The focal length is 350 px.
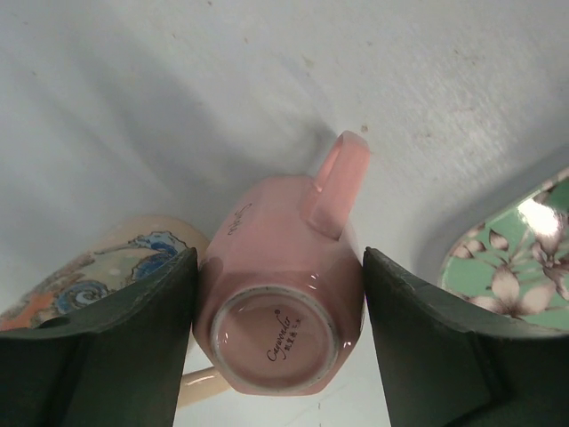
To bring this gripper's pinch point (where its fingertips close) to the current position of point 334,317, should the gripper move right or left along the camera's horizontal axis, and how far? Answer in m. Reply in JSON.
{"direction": "right", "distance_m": 0.018}

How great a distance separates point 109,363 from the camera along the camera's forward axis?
2.85 inches

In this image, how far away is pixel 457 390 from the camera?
0.070 meters

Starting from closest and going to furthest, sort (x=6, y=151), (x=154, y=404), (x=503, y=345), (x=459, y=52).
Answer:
1. (x=503, y=345)
2. (x=154, y=404)
3. (x=459, y=52)
4. (x=6, y=151)

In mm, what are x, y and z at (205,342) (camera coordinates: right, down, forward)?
(-29, 45, 122)

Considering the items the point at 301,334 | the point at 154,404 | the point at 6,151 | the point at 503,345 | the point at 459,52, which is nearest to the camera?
the point at 503,345

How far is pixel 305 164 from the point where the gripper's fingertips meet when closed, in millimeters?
86

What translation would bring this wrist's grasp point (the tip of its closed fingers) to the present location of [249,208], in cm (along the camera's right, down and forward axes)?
(-1.5, -2.1, 0.2)

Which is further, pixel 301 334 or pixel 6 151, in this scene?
pixel 6 151

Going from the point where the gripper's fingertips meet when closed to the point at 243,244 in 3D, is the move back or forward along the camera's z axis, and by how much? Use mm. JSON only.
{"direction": "back", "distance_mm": 23}

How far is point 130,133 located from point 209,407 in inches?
8.61

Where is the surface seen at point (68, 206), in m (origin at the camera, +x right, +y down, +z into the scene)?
(-0.150, -0.006, 0.235)

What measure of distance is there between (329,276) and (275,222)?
0.030 m

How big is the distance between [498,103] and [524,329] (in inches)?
7.07

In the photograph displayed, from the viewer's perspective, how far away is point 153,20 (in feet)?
0.651

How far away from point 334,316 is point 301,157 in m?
0.123

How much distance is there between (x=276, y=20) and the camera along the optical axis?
0.195m

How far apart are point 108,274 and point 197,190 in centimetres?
8.1

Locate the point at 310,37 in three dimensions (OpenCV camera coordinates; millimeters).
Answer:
(13, -102, 197)

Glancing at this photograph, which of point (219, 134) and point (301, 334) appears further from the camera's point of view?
point (219, 134)

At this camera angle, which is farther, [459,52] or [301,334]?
[459,52]

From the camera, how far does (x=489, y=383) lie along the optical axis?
0.060 m

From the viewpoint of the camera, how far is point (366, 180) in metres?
0.219

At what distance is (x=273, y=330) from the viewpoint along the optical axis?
11.7cm

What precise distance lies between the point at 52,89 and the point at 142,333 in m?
0.197

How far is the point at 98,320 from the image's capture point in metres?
0.077

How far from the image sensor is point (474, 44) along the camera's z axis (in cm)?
19.3
